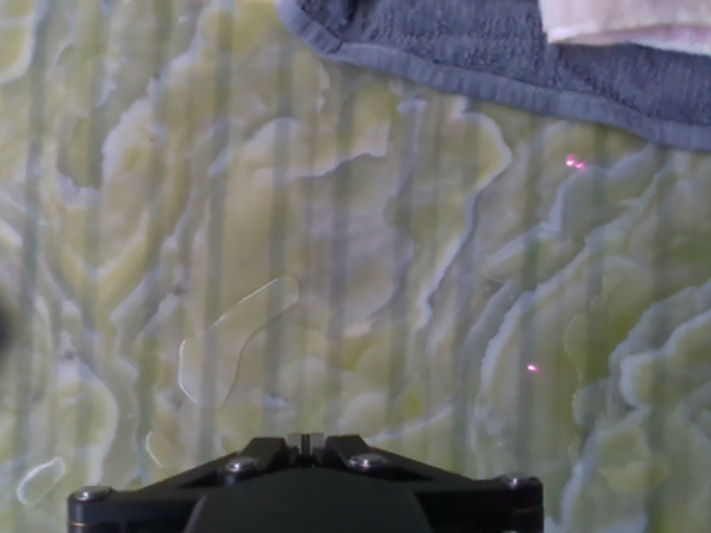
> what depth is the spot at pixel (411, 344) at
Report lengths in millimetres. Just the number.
269
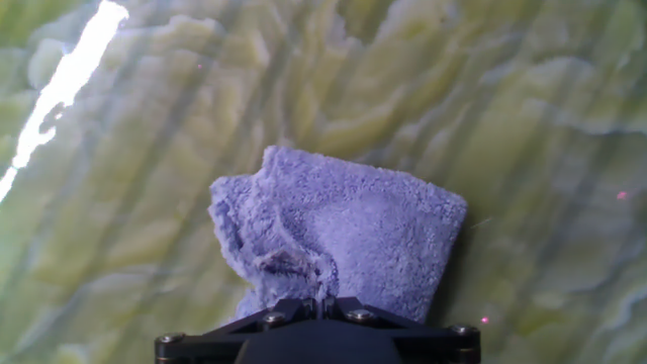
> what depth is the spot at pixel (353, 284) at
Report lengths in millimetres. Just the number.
219
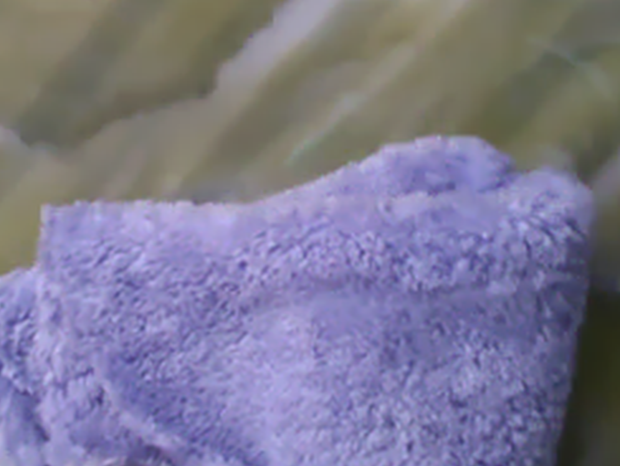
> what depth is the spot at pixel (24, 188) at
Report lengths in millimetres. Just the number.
278
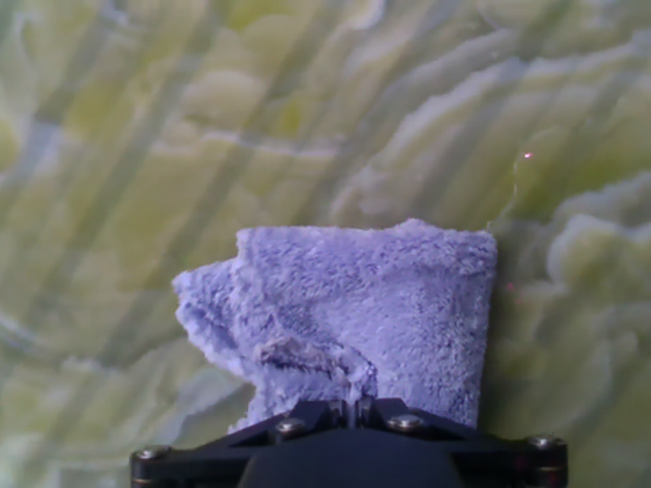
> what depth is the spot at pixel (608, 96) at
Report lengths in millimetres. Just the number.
260
